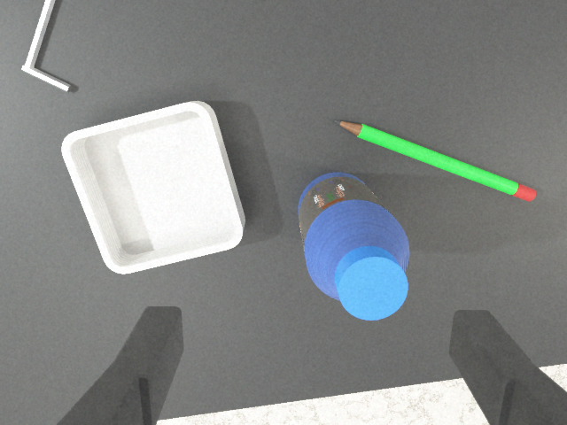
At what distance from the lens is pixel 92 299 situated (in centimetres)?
32.8

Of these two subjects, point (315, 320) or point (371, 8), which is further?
point (315, 320)

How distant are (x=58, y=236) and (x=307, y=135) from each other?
0.188 metres

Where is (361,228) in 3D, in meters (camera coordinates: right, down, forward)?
(0.037, 0.008, 0.209)

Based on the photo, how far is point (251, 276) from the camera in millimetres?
324

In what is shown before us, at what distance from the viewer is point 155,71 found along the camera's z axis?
0.283 meters

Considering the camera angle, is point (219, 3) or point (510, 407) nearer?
point (510, 407)

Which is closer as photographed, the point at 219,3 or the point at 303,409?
the point at 219,3

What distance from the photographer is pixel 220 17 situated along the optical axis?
0.275 metres

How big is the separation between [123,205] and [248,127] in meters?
0.101

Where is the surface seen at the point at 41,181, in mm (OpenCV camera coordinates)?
(-165, -21, 302)

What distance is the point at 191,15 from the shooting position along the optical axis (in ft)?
0.900

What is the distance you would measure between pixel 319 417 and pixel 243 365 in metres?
1.099

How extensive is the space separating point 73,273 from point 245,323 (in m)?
0.131

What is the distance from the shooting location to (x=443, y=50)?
0.282 metres

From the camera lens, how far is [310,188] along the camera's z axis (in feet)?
0.962

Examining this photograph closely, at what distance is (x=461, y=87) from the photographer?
28.9cm

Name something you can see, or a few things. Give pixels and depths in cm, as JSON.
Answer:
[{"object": "tray", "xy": [156, 187], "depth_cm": 30.1}, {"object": "bottle", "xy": [353, 246], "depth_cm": 20.3}, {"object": "hex key", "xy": [35, 49], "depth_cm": 27.5}, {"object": "pen", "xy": [439, 160], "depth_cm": 29.3}]
